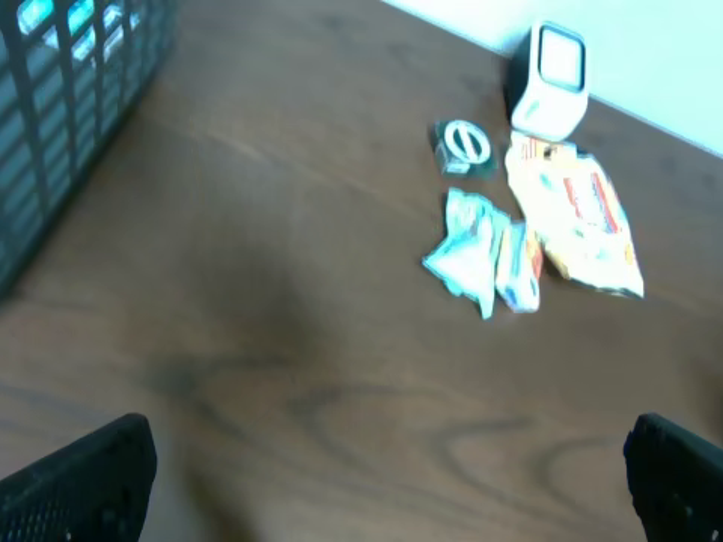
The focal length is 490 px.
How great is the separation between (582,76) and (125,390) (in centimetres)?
60.6

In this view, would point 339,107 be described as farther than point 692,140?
No

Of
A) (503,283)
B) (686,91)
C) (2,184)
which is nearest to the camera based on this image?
(2,184)

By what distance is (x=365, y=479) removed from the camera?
351 millimetres

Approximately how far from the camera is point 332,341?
394mm

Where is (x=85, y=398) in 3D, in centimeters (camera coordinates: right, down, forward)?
(-17.6, 8.1, 31.9)

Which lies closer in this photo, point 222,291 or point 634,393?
point 222,291

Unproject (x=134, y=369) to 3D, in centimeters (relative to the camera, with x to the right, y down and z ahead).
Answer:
(-15.3, 6.7, 33.7)

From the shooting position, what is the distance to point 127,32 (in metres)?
0.324

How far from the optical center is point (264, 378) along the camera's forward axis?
36.2 cm

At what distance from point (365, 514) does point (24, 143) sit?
0.302 m

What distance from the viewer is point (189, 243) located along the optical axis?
0.394 meters

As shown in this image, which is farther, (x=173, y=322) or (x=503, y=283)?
(x=503, y=283)

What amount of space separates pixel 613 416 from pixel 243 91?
1.567 feet

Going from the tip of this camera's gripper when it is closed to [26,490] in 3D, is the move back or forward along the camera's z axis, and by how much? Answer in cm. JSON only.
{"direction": "back", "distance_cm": 2.6}

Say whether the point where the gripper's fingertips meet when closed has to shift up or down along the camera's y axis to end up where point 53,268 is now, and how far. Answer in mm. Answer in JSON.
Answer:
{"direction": "up", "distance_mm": 35}

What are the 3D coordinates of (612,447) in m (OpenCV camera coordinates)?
(0.229, 0.162, 0.432)

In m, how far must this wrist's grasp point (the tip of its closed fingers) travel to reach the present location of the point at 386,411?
0.296

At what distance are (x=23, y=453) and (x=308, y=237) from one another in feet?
0.812

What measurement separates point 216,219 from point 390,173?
18.5 centimetres

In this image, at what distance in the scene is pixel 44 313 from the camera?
335mm

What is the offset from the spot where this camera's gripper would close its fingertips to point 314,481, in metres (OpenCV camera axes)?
(-0.036, 0.112, 0.245)

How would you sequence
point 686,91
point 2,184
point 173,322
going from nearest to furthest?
point 2,184 < point 173,322 < point 686,91

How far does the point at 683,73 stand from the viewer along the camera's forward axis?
26.77 inches

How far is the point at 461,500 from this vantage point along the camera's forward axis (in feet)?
1.200

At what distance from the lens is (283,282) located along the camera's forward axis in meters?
0.404

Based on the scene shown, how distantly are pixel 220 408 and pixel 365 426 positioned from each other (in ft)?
0.348
